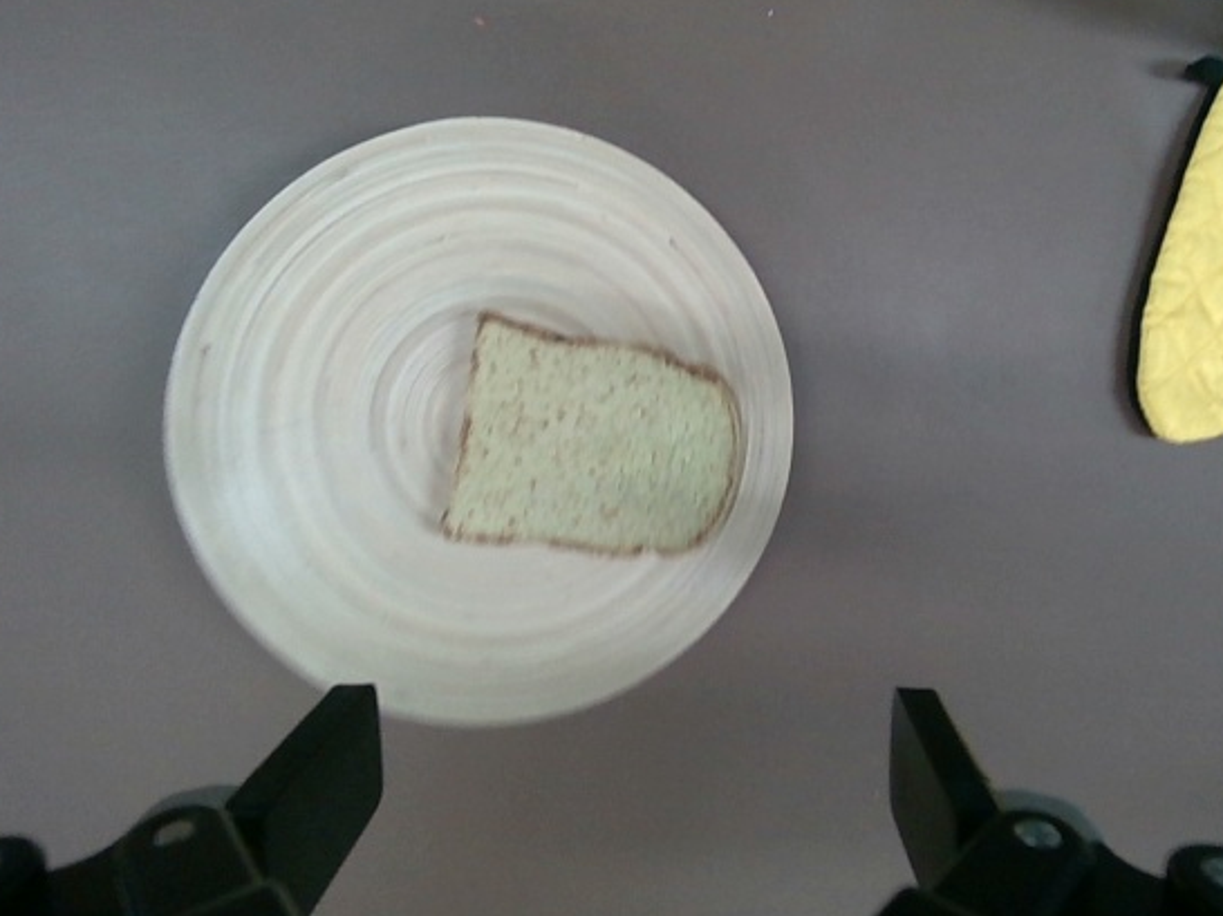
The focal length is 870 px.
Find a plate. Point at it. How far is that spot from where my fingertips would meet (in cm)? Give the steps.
Where the fingertips would meet: pixel (635, 738), depth ≈ 16.4 cm
Plate: pixel (328, 334), depth ≈ 43.2 cm
Forward = object depth - fingertip depth = 43.2 - 16.4 = 26.8 cm
Right of the fingertips ≈ -17.0 cm
Down from the fingertips ≈ -10.0 cm
Distance = √(forward² + right² + down²) = √(26.8² + (-17.0)² + (-10.0)²) = 33.3 cm
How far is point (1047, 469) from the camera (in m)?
0.550
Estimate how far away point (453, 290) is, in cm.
44.9
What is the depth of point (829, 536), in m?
0.525
